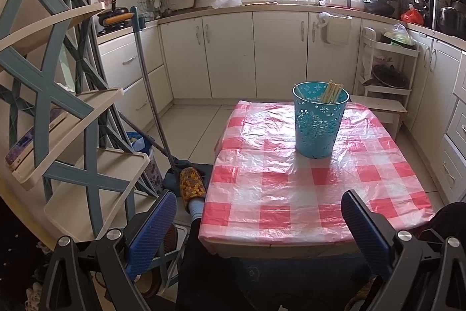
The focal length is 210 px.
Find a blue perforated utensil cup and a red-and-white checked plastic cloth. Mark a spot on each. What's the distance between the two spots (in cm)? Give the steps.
Blue perforated utensil cup: pixel (318, 121), depth ~ 42.6 cm
Red-and-white checked plastic cloth: pixel (269, 194), depth ~ 40.8 cm
Offset across the image ~ 18.7 cm
Depth offset = 42.6 - 40.8 = 1.8 cm
Straight-line distance = sqrt(offset across the image**2 + depth offset**2) = sqrt(18.7**2 + 1.8**2) = 18.8 cm
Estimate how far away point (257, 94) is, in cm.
156.4
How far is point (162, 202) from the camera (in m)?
0.093
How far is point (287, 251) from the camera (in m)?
0.323
